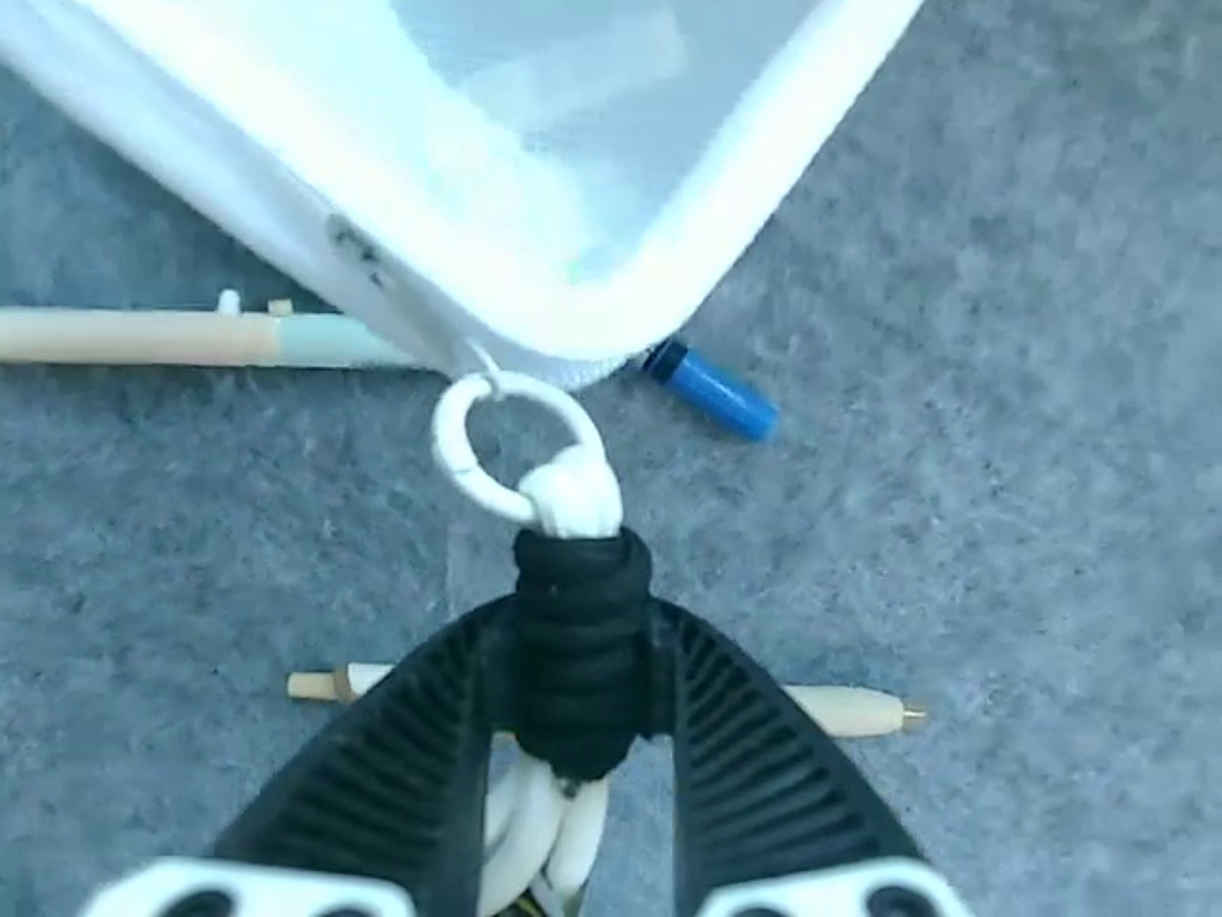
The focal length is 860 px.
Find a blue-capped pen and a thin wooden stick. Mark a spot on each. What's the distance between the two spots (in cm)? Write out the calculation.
Blue-capped pen: pixel (711, 388), depth ≈ 19.1 cm
Thin wooden stick: pixel (841, 713), depth ≈ 19.2 cm
Difference in the image plane ≈ 7.8 cm
Depth difference = 19.2 − 19.1 = 0.1 cm
Distance = √(difference in the image plane² + depth difference²) = √(7.8² + 0.1²) = 7.8 cm
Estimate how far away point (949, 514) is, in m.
0.200
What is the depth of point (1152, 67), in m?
0.200
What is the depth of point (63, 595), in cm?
20.0
